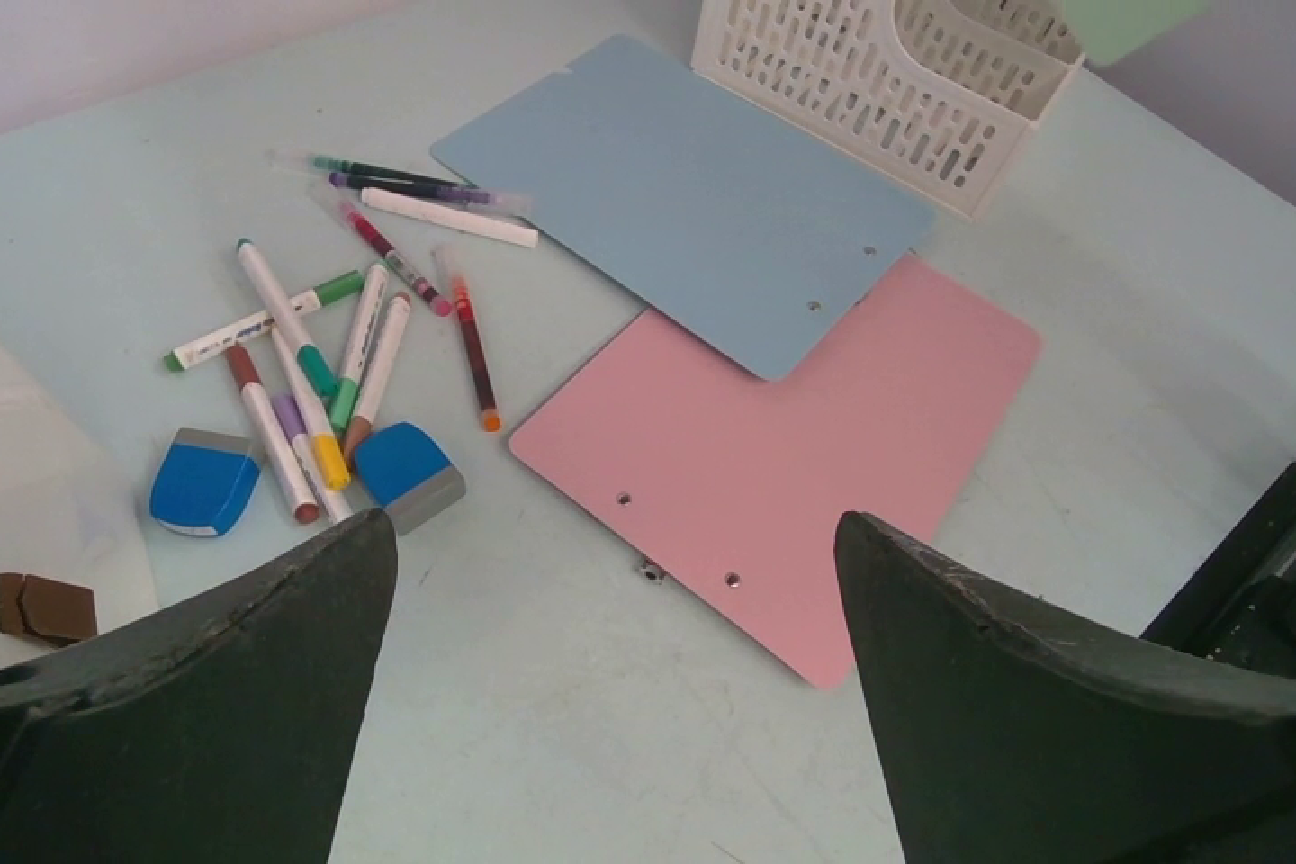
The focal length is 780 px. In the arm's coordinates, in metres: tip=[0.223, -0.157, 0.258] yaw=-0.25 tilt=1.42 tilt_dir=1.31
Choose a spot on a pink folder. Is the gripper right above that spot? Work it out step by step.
Pink folder: at (717, 459)
Going straight down, the gripper lands at: (567, 743)
Gap right in the picture ≈ 0.081 m
Gap up in the picture ≈ 0.154 m
Picture right, in the arm's axes = (cos(yaw), sin(yaw)) = (cos(-0.25), sin(-0.25)) = (0.969, -0.247)
Picture up, in the arm's axes = (-sin(yaw), cos(yaw)) = (0.247, 0.969)
Move = gap right · picture right + gap up · picture up = 0.081 · (0.969, -0.247) + 0.154 · (0.247, 0.969) = (0.117, 0.129) m
Target = tip + move = (0.223, -0.157) + (0.117, 0.129) = (0.340, -0.028) m
Length of the move = √(0.117² + 0.129²) = 0.174 m
Lined up (within 0.02 m)? 0.174 ≥ 0.02, so no
